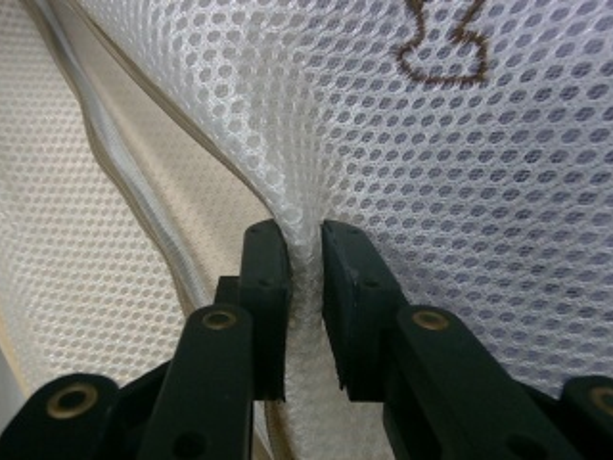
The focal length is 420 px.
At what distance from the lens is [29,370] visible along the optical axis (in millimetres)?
159

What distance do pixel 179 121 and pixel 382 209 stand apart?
0.267 feet

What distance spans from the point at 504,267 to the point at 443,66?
0.054 metres

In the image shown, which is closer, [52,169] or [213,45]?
[213,45]

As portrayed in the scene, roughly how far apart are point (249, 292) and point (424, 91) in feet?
0.245

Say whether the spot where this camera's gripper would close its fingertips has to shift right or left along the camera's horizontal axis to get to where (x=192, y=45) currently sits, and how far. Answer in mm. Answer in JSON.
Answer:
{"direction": "left", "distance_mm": 32}

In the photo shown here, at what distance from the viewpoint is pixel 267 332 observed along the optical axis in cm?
7.8

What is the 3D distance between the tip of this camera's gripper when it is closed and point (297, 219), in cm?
1.5

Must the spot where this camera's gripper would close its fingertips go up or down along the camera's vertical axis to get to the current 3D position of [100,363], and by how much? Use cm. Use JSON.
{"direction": "down", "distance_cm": 4.5}

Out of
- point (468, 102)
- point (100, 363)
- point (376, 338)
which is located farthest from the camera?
point (100, 363)

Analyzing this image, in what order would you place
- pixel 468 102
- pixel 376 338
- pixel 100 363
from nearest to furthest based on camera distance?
pixel 376 338 → pixel 468 102 → pixel 100 363

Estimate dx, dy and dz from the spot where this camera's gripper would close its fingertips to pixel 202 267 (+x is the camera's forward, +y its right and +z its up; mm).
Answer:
(41, -37, -8)

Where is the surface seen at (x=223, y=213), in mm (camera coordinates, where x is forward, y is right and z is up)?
(150, -31, 6)

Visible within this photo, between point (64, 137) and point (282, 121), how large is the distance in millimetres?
108

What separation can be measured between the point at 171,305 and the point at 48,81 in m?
0.111

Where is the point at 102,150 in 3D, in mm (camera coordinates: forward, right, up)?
(164, -84, 33)

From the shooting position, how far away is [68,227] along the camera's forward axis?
0.160 m

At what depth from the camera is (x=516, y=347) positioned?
0.373 feet

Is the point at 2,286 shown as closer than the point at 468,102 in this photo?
No

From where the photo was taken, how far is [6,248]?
0.528 feet

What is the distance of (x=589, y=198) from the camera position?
0.102 m

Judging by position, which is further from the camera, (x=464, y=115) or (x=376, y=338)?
(x=464, y=115)

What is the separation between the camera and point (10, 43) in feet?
0.555

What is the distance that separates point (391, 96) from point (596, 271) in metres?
0.066

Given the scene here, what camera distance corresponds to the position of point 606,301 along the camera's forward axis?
0.336 feet

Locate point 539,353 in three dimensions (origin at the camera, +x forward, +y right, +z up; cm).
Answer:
(11.1, 5.9, -3.1)

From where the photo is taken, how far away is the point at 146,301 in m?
0.155
